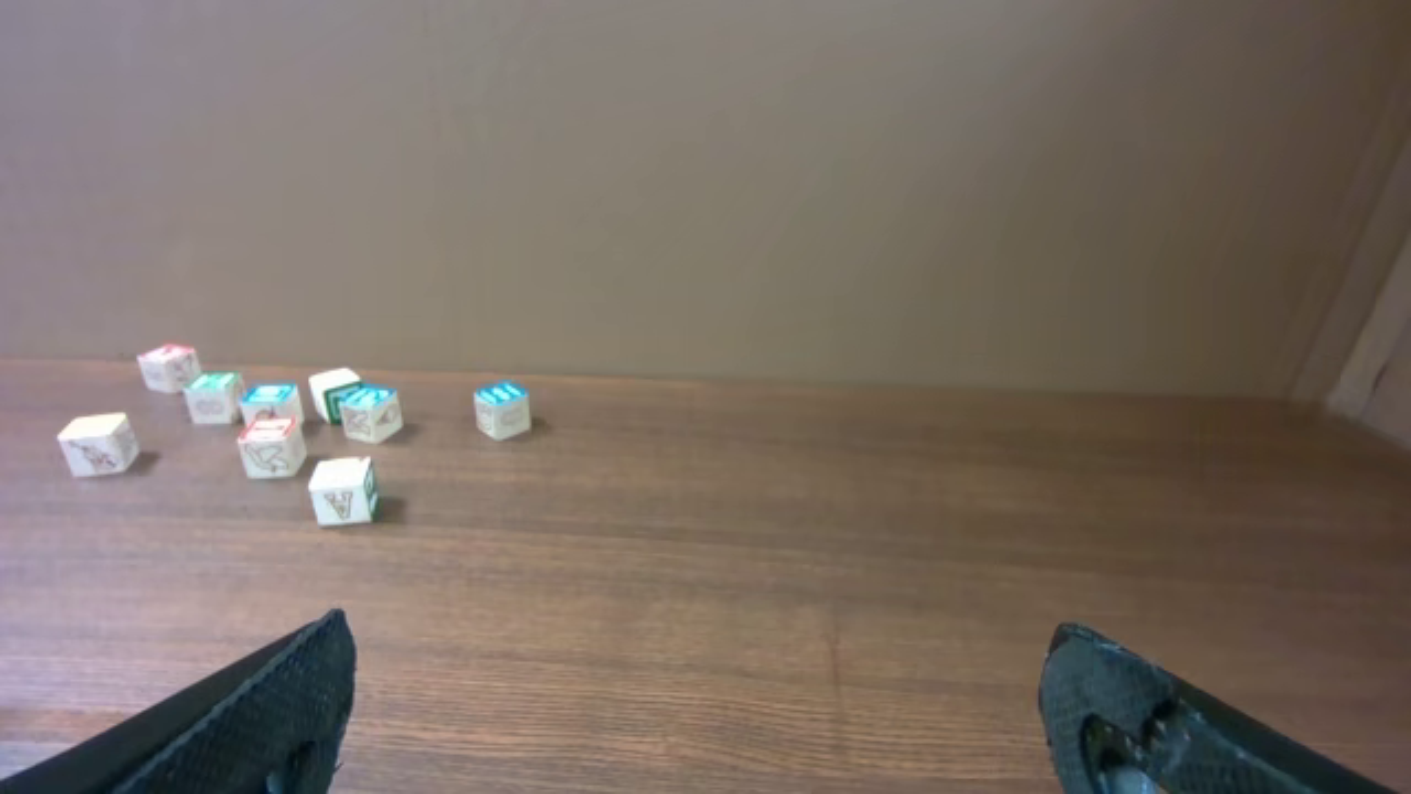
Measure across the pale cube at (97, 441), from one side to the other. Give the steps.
Real size ≈ 3.9 cm
Edge pixels: (94, 415), (101, 472)
Size in pixels = √((101 - 94)² + (472 - 415)²) = 57 px
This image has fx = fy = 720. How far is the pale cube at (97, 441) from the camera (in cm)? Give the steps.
Depth = focal length × real size / size in pixels = 720 × 3.9 / 57 = 49.3 cm
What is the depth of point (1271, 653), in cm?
34.8
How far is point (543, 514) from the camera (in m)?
0.440
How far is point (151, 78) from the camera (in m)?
0.547
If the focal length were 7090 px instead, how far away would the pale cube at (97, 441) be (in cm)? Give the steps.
Depth = focal length × real size / size in pixels = 7090 × 3.9 / 57 = 485.1 cm
